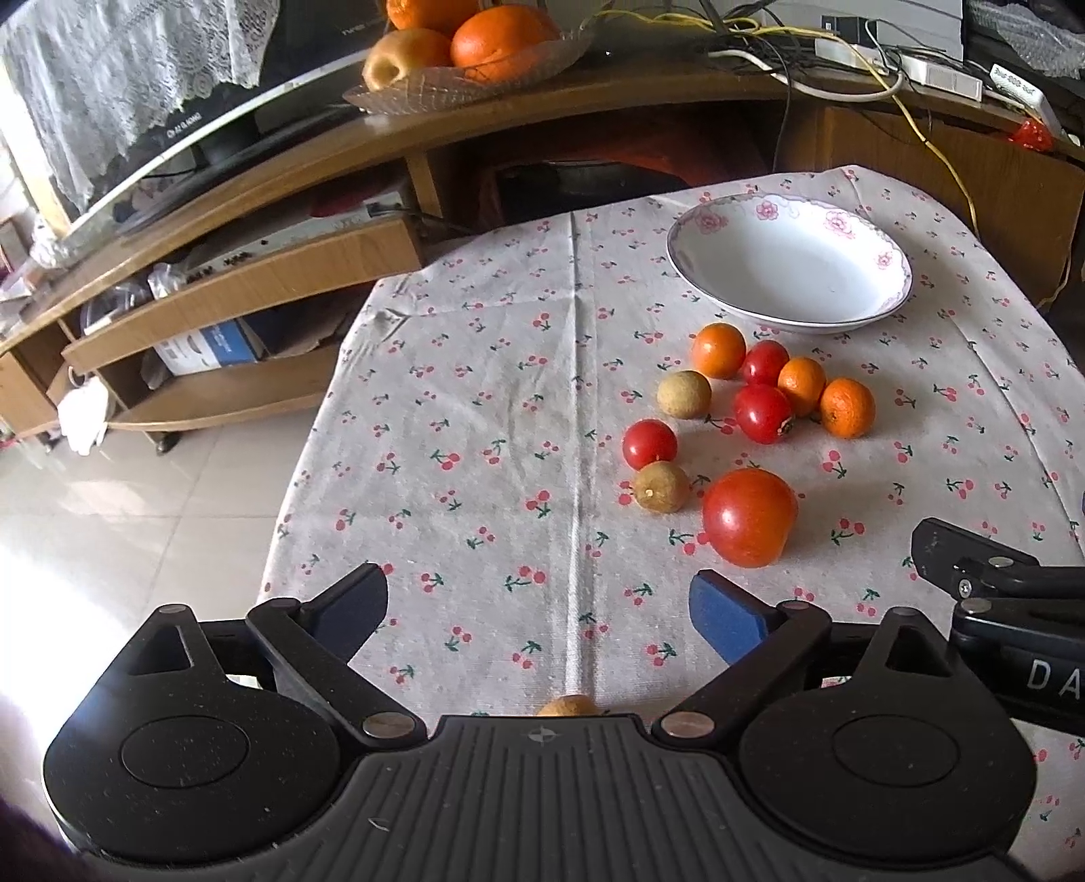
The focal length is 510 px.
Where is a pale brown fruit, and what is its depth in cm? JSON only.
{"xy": [683, 396], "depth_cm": 26.1}
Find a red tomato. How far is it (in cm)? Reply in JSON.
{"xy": [649, 439], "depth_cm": 24.6}
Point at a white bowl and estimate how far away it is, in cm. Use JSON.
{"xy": [797, 264], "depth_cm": 33.3}
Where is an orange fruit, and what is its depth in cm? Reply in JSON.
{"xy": [849, 408], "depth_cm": 22.6}
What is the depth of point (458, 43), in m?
0.315
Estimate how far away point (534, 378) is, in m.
0.320
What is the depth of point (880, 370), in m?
0.266
